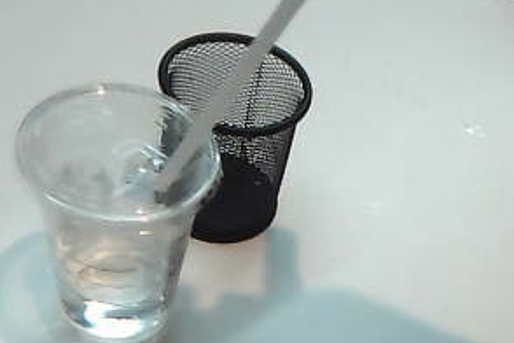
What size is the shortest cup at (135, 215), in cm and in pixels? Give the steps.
Real size: about 13.7 cm
Edge pixels: (95, 84), (166, 316)
Size in the image = sqrt((166 - 95)^2 + (316 - 84)^2) = 243 px
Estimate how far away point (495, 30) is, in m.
0.731
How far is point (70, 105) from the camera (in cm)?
38.3
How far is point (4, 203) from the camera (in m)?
0.505
